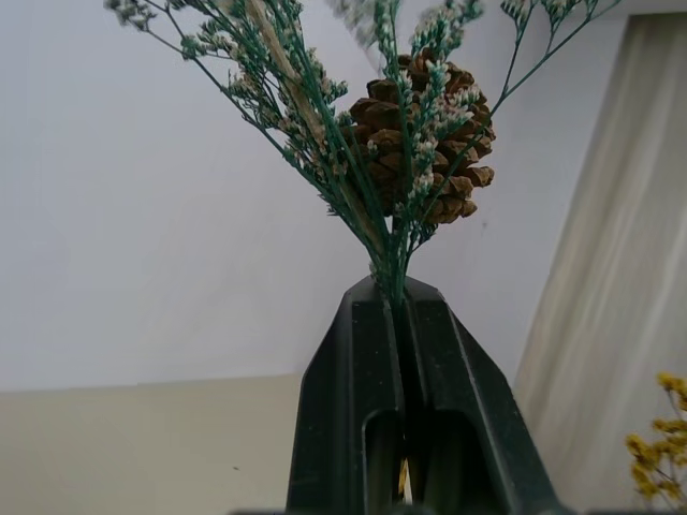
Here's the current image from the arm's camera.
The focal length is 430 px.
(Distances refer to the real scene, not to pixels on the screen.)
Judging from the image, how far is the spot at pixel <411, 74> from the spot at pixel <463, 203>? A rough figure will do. 31 millimeters
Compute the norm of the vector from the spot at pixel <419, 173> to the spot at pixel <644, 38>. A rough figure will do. 1329 millimeters
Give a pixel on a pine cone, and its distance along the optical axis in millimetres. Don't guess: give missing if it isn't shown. <455, 146>, 93 millimeters
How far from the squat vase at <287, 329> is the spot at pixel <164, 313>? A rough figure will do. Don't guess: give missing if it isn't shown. missing
